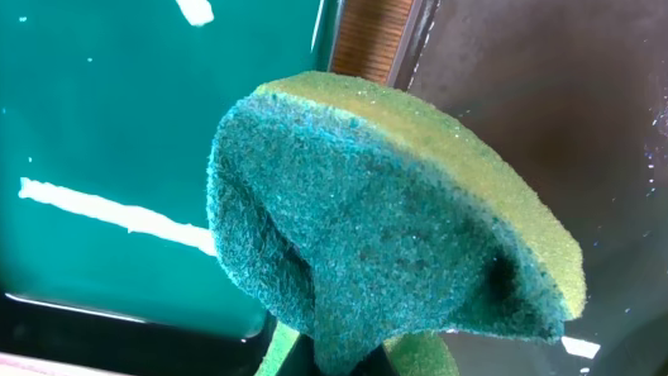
Depth check: is point (645,310) in front of point (571,17) from the camera's point of view? (yes/no)
Answer: No.
Please compare point (602,347) and point (392,194) and say which is nearer to the camera.
Answer: Point (392,194).
Guess how far point (28,251) is from the lens. A rough figure will do.
Answer: 24cm.
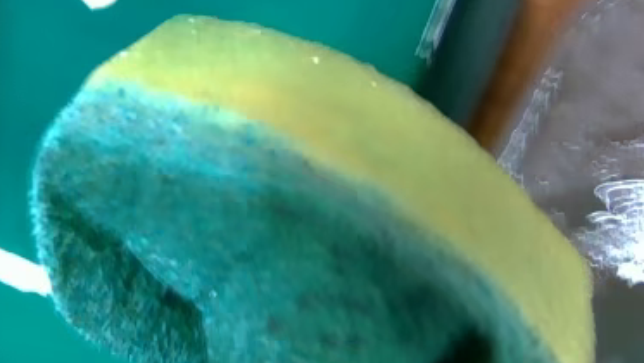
Depth check: is point (530,11) in front of point (221,322) from the camera's point of view? (yes/no)
Answer: No.
Please compare point (311,33) and point (359,320) and say which is nearer to the camera.
Answer: Point (359,320).
Guess how far point (49,348) is from the lens. A rough figure will do.
Answer: 24cm.
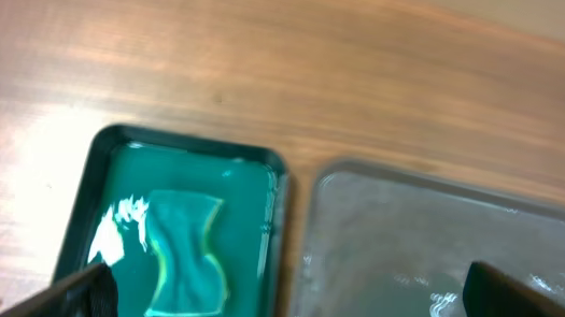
Guess how far point (189,129) is from the lens. A rough figure will do.
Answer: 38cm.
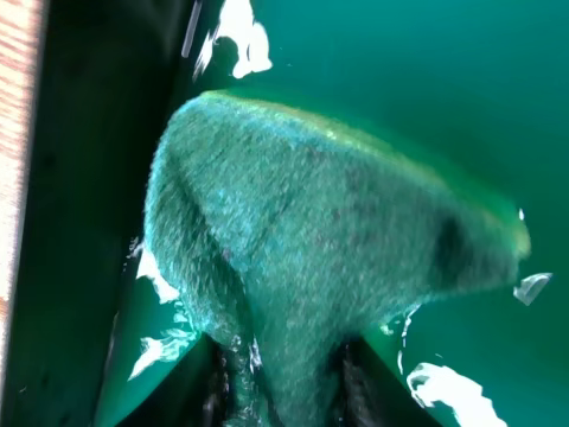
Guess how far point (326,103) is from the lens. A rough figure will do.
Answer: 9cm.
